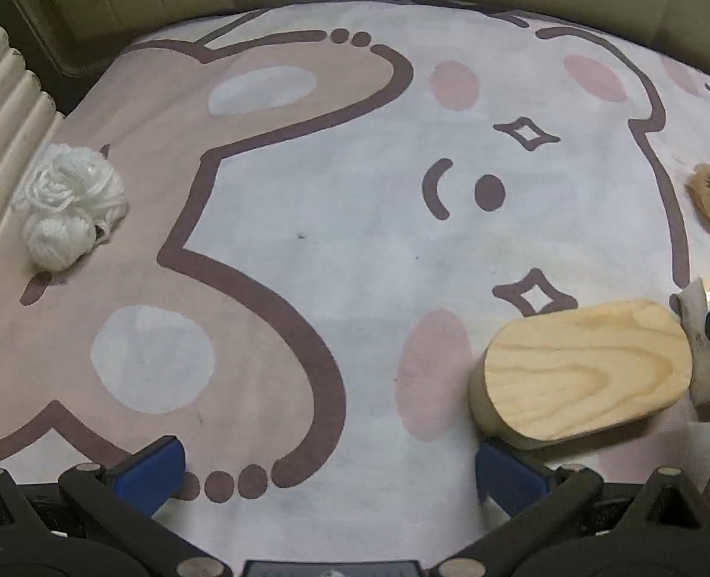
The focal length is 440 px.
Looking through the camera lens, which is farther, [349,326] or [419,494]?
[349,326]

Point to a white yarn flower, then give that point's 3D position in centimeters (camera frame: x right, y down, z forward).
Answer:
[68, 206], at (-13.3, -4.2, 17.4)

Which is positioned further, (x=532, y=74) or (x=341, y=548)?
(x=532, y=74)

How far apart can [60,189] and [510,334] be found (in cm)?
20.1

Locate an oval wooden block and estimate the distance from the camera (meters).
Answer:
(587,372), 0.137 meters

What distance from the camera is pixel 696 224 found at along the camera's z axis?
190mm

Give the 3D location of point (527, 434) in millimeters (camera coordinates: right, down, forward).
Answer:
(56, 45, 129)

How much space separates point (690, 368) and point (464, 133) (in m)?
0.155

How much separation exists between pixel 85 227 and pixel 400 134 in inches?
6.42

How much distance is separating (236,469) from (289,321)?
2.40 inches

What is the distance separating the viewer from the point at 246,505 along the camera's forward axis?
0.140 m

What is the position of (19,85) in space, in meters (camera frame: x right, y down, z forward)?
(-0.231, -0.153, 0.223)

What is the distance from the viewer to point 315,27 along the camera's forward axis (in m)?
0.267

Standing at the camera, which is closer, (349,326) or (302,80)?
(349,326)

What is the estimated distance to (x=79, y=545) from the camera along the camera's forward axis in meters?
0.053

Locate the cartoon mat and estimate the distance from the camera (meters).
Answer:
(332, 259), 0.186 meters

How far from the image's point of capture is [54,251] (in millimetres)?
180

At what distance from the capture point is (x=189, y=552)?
0.196ft

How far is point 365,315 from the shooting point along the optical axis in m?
0.173

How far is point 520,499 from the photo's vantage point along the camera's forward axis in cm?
10.5
